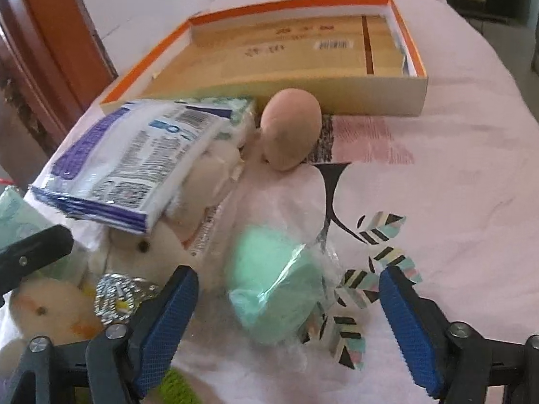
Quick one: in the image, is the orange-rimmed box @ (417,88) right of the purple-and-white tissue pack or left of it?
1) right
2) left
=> 1
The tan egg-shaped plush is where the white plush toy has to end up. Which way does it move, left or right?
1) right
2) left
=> 1
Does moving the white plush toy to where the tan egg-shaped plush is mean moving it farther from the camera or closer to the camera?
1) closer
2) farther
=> 2
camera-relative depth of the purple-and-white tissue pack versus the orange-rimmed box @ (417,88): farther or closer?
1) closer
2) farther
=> 1
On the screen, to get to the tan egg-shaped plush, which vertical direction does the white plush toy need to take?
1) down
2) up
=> 2
